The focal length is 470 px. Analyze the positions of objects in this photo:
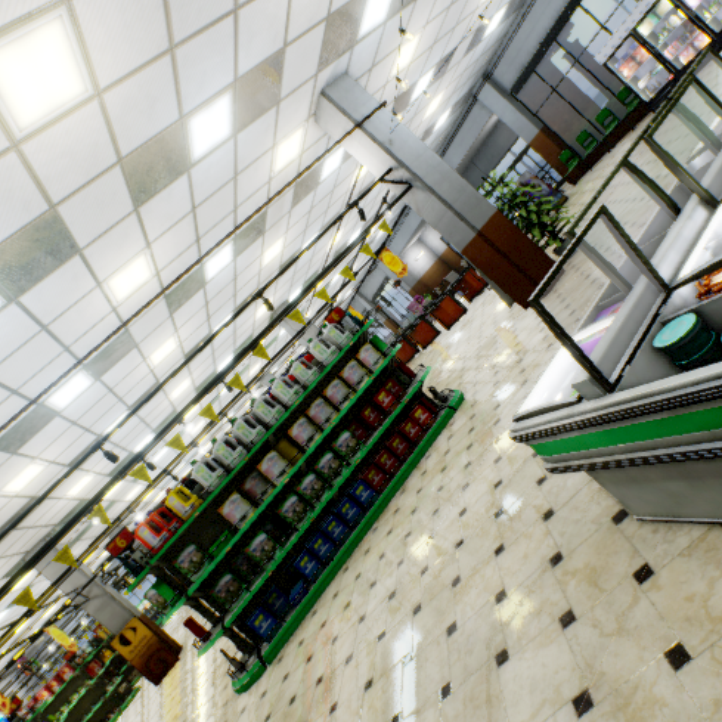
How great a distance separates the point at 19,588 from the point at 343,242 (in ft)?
51.7

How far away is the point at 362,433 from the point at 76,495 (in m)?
9.82

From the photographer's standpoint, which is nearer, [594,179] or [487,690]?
[487,690]

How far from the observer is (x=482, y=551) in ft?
11.3

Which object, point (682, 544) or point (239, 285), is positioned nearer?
point (682, 544)

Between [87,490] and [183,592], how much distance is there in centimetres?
901

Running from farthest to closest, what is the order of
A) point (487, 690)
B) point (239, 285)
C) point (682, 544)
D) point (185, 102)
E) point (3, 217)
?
point (239, 285) > point (185, 102) > point (3, 217) > point (487, 690) > point (682, 544)

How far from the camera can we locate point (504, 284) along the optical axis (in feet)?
27.4

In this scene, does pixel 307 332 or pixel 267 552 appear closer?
pixel 267 552

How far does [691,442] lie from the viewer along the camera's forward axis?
1.65 m

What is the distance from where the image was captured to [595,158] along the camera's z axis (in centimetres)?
1663

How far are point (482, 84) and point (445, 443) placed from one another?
50.9ft

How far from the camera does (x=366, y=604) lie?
4.50m

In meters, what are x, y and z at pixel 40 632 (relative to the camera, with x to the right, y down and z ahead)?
(-6.88, 5.85, 9.88)

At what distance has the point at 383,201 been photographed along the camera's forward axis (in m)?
9.42

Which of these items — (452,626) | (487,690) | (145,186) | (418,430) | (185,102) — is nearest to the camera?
(487,690)

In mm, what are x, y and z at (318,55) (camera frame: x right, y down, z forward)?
(-621, -4418, 7089)

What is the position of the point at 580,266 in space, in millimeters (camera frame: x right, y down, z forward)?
(3443, -1456, 7463)

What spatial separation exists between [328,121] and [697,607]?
842 cm

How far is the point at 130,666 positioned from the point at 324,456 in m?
17.1

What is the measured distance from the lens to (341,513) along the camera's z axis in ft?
21.0

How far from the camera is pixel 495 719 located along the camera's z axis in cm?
217

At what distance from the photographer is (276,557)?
6.01m
